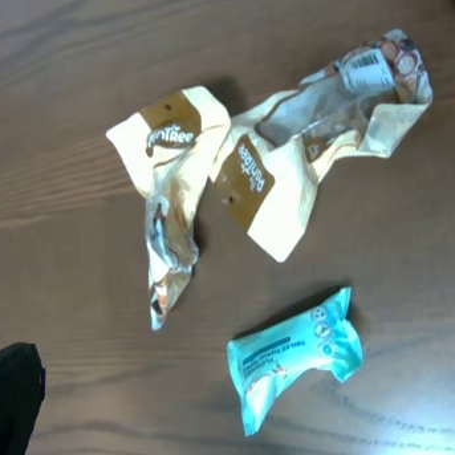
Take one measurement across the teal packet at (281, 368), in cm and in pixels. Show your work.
Physical size ≈ 10.8 cm
Endpoints: (238, 389), (356, 333)
Apparent size = sqrt((356 - 238)^2 + (389 - 333)^2) = 131 px
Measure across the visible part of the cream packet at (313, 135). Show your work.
Physical size ≈ 22.1 cm
Endpoints: (232, 215), (410, 41)
Apparent size = sqrt((410 - 232)^2 + (215 - 41)^2) = 249 px
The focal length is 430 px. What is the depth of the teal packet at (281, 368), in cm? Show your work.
Depth = focal length * physical size / apparent size = 430 * 10.8 / 131 = 35.5 cm
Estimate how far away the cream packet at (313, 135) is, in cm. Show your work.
Depth = focal length * physical size / apparent size = 430 * 22.1 / 249 = 38.2 cm
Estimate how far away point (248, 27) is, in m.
0.454
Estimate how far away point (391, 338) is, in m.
0.359
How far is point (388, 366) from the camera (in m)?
0.357
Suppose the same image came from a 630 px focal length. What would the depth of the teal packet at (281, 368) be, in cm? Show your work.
Depth = focal length * physical size / apparent size = 630 * 10.8 / 131 = 51.9 cm
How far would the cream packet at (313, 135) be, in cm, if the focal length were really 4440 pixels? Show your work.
Depth = focal length * physical size / apparent size = 4440 * 22.1 / 249 = 394.1 cm
